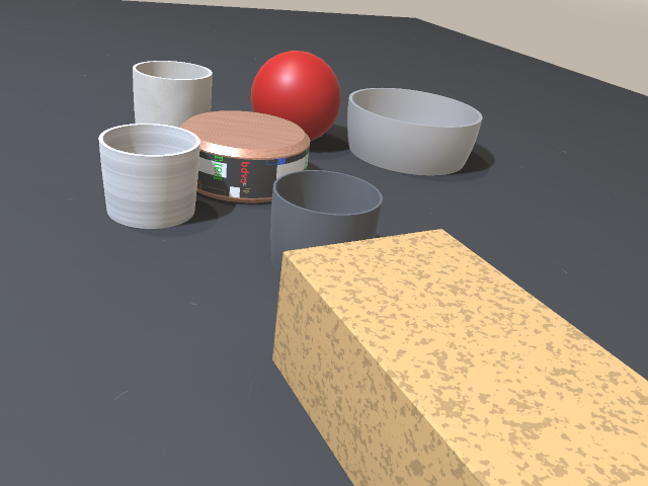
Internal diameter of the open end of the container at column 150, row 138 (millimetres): 50
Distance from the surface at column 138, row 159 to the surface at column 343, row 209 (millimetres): 111
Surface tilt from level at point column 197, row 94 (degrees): 90
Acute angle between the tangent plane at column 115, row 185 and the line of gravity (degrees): 3
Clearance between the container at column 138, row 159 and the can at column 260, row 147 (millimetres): 7
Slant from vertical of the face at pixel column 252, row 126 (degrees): 90
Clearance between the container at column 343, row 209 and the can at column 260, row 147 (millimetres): 45
